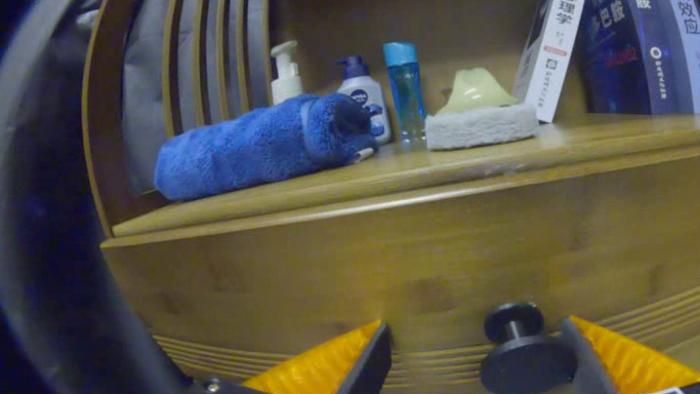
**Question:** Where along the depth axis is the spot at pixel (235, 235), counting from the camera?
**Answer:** 16.0 cm

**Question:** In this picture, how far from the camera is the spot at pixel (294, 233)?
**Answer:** 14.9 cm

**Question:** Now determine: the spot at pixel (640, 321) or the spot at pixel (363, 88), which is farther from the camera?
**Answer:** the spot at pixel (363, 88)

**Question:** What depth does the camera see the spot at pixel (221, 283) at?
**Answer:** 17.5 cm

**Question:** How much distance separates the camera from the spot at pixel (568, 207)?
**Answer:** 11.2 cm

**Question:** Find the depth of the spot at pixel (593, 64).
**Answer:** 31.1 cm

